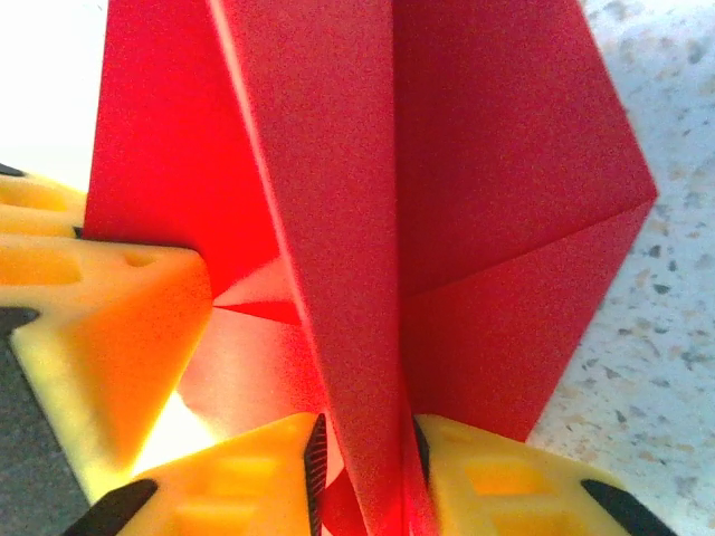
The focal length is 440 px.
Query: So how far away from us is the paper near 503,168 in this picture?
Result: That's 6.8 cm.
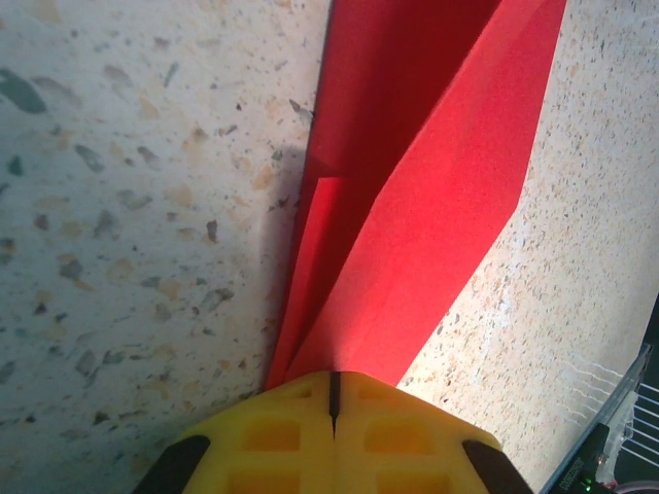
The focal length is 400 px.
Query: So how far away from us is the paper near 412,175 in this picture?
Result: That's 9.0 cm.
